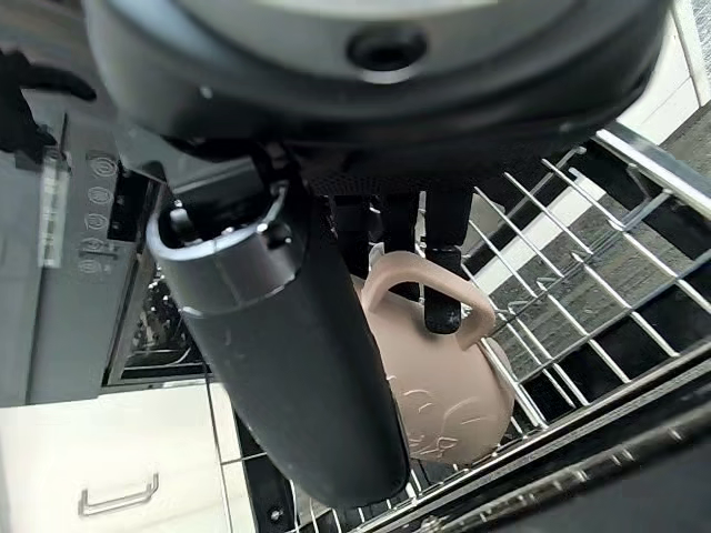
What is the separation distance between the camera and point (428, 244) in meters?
0.160

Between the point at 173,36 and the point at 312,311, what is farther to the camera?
the point at 312,311

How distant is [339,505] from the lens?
9.4cm

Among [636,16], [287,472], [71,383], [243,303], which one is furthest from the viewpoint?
[71,383]

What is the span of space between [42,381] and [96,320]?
3.87 inches

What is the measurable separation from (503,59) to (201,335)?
0.071 m

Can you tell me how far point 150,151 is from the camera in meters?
0.058

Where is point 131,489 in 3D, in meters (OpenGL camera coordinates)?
(-0.382, -0.364, -0.574)

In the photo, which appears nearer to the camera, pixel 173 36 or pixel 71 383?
pixel 173 36

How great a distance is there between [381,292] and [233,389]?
8.2cm

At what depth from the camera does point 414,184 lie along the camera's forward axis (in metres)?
0.072

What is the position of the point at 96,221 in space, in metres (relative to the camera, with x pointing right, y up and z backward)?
(-0.204, 0.044, -0.265)

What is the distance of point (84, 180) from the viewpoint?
24.4 cm

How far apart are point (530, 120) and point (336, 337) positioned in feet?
0.176

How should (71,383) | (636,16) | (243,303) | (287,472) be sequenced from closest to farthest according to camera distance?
(636,16), (243,303), (287,472), (71,383)

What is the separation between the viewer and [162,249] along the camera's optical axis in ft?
0.204

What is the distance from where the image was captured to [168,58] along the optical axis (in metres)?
0.045

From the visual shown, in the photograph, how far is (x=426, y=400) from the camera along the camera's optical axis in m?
0.156

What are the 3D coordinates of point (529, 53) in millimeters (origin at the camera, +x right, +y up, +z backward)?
(25, 31, -47)

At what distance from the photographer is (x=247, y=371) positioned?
0.072m

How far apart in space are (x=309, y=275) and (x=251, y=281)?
0.011 meters

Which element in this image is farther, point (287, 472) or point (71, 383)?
point (71, 383)
